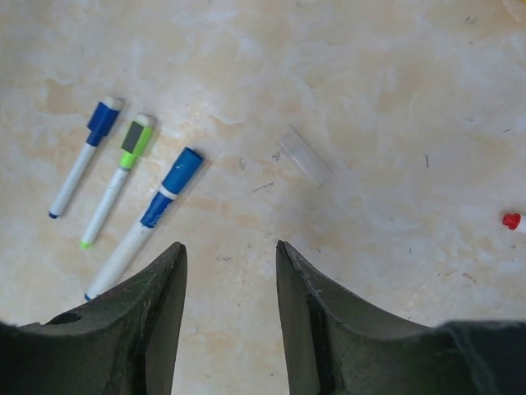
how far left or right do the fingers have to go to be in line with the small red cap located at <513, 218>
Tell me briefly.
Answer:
15.5cm right, approximately.
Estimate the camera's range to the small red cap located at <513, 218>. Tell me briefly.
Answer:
Depth: 19.4cm.
